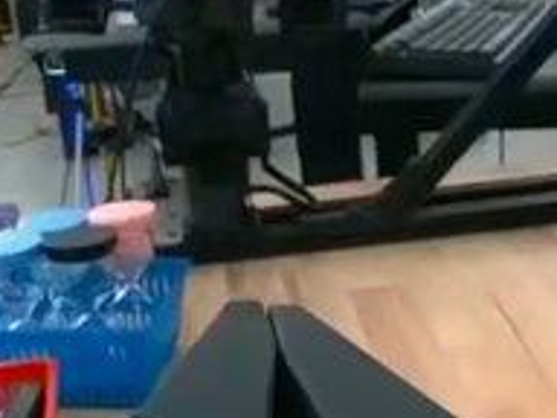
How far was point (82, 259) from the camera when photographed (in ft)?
1.774

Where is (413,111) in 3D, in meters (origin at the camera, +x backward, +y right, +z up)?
(-0.992, 0.136, 0.101)

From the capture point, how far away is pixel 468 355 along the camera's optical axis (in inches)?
22.39

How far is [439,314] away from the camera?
2.038 ft

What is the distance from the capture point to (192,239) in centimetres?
73.8

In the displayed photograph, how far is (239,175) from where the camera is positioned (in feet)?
2.461

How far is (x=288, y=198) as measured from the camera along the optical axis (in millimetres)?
770

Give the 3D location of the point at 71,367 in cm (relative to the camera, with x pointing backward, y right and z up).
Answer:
(-54.0, -12.2, -9.2)

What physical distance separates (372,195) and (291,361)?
67.6 centimetres

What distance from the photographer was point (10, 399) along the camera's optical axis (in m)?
0.490

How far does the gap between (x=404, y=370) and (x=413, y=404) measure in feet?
1.603

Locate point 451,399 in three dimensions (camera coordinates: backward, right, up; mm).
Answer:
(-524, 91, -102)

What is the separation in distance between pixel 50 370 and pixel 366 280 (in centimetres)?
26.8

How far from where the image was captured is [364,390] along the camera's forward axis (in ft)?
0.271

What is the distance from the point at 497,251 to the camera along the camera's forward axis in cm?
71.5
